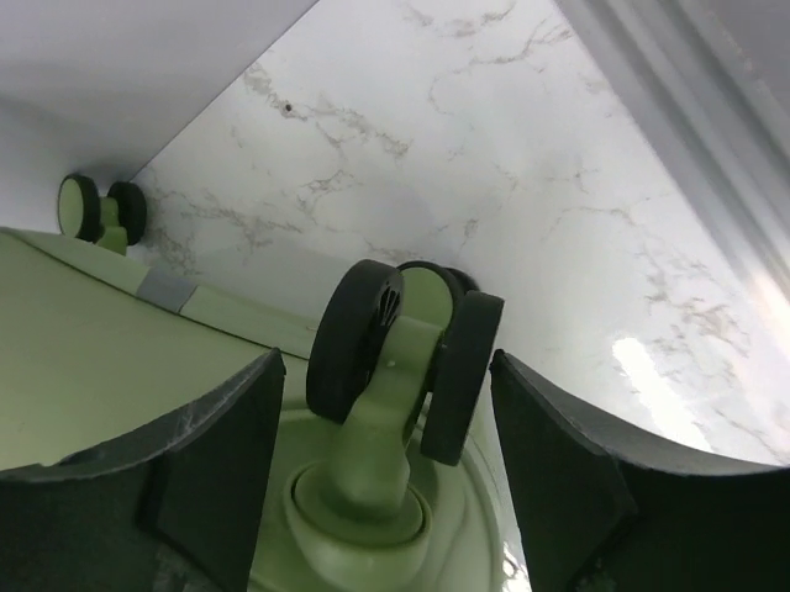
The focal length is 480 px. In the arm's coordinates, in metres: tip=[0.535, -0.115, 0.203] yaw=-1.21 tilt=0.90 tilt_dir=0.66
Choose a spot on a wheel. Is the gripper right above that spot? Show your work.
Wheel: pixel (369, 332)
Going straight down, the gripper lands at: (386, 364)
Offset right in the image ≈ -0.001 m
Offset up in the image ≈ 0.011 m
Image right, in the arm's axes = (cos(yaw), sin(yaw)) = (cos(-1.21), sin(-1.21)) = (0.353, -0.936)
Image up, in the arm's axes = (-sin(yaw), cos(yaw)) = (0.936, 0.353)
Move = offset right × image right + offset up × image up = -0.001 × (0.353, -0.936) + 0.011 × (0.936, 0.353) = (0.010, 0.005) m
Goal = tip + move = (0.535, -0.115) + (0.010, 0.005) = (0.545, -0.110) m
Length of the move = √(0.010² + 0.005²) = 0.011 m
Lined up (within 0.02 m)? 0.011 < 0.02, so yes
